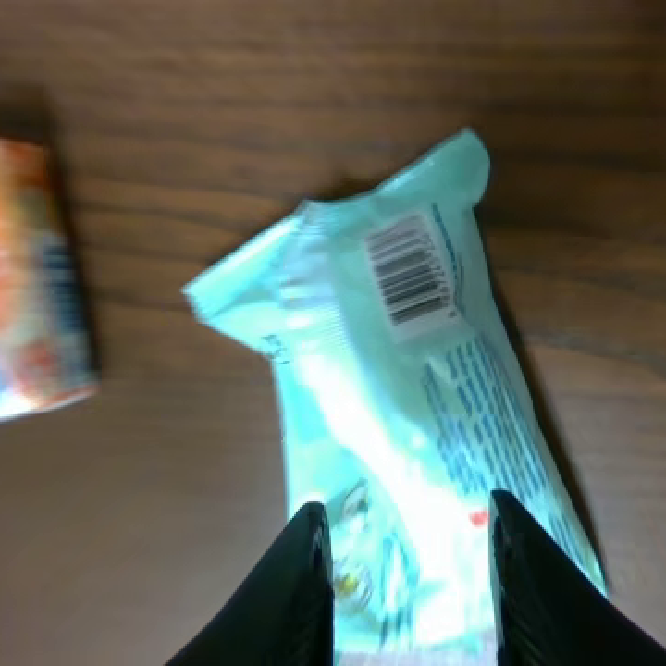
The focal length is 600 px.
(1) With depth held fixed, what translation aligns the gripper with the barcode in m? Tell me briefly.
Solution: Move 0.003 m to the right and 0.027 m up.
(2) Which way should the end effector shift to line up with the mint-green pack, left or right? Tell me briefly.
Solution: Pretty sure it's left.
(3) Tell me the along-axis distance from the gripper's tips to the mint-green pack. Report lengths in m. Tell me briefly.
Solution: About 0.064 m.
